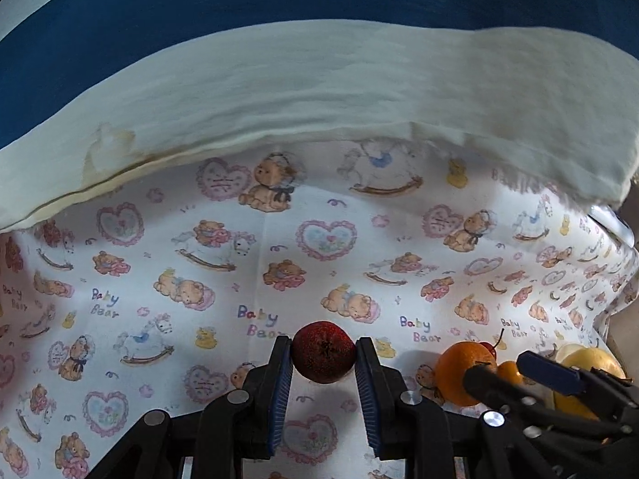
Suppose the small dark red fruit seen at (322,351) and the orange fruit seen at (459,357) switched positions. On which side of the small dark red fruit seen at (322,351) would the orange fruit seen at (459,357) then be, left or right? Answer in JSON. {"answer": "left"}
Imagine a barrier running down the left edge of the frame. Which would be nearer to it sideways, the orange fruit seen at (459,357) or the small dark red fruit seen at (322,351)? Answer in JSON. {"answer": "the small dark red fruit"}
If a photographer sorted just the orange fruit seen at (459,357) and the small dark red fruit seen at (322,351) into near and far layers, would the small dark red fruit seen at (322,351) go in the foreground or the background? Answer in JSON. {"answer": "the foreground"}
